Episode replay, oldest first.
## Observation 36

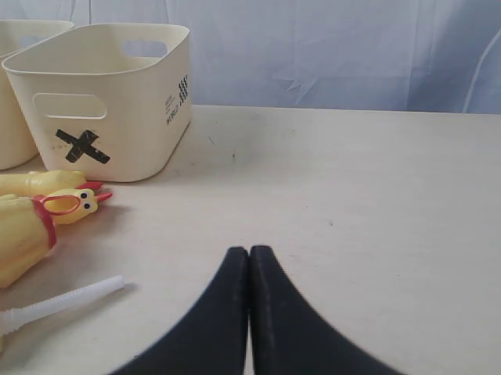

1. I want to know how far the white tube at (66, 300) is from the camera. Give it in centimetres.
32.2 centimetres
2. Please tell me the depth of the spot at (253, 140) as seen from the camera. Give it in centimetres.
58.2 centimetres
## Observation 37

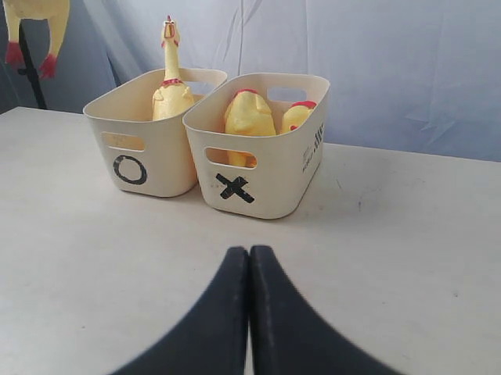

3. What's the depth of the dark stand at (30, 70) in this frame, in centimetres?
113.0 centimetres
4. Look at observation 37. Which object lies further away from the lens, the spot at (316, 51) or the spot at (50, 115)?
the spot at (50, 115)
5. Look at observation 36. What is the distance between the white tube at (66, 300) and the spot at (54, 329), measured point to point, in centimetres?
2.3 centimetres
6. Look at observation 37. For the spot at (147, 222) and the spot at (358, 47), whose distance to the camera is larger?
the spot at (358, 47)
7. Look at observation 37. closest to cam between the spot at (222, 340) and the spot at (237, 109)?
the spot at (222, 340)
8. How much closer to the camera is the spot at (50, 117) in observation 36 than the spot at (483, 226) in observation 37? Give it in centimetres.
8.9 centimetres
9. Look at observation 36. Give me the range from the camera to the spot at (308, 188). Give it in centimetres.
47.3 centimetres
